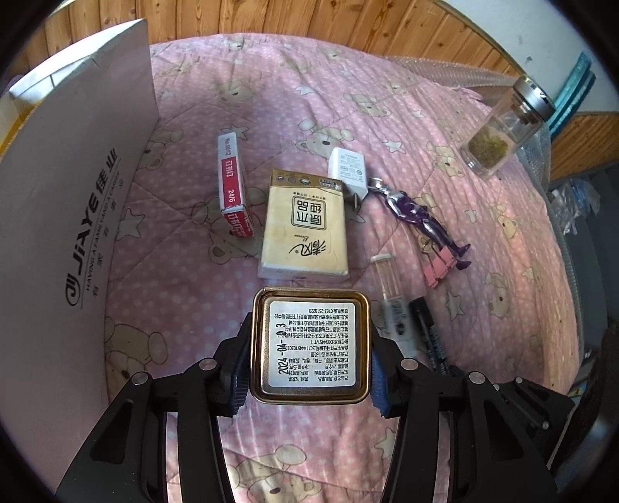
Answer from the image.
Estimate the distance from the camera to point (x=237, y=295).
Depth: 146 millimeters.
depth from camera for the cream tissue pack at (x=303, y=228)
About 147 millimeters from the camera.
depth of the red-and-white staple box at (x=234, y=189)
The camera is 131 millimeters from the red-and-white staple box at (x=234, y=189).
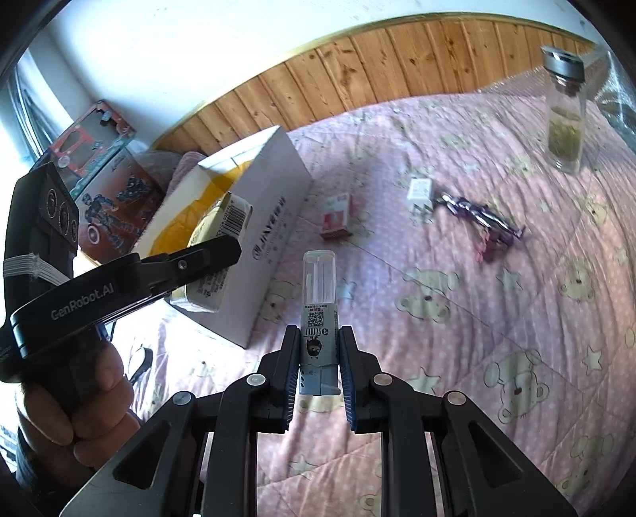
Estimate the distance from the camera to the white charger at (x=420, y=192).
Depth: 266 millimeters.
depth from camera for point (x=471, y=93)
About 395 millimeters from the camera.
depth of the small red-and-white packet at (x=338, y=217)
The camera is 306 millimeters from the small red-and-white packet at (x=338, y=217).
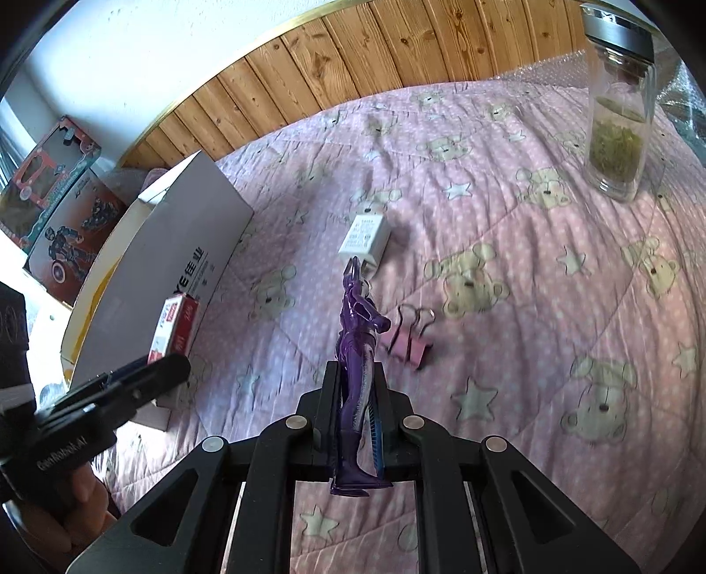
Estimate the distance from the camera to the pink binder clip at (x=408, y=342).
Depth: 174 millimeters.
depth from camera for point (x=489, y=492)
About 53 millimeters from the camera.
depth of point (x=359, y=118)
The camera is 382 millimeters from point (x=359, y=118).
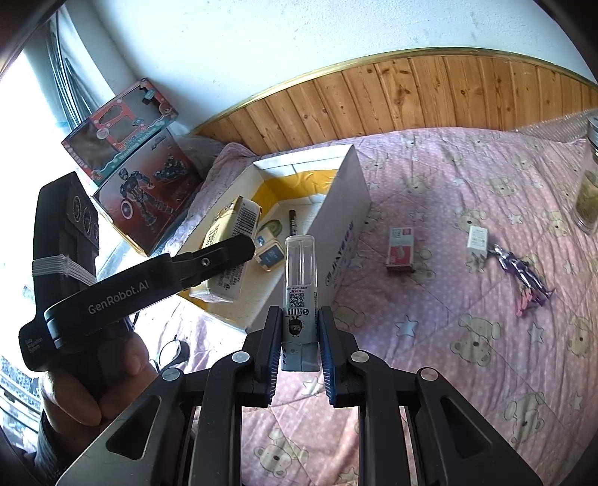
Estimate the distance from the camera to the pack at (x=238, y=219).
Depth: 158 millimeters.
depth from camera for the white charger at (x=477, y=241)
About 235 millimeters from the camera.
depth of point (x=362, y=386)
The camera is 65 millimeters from point (x=362, y=386).
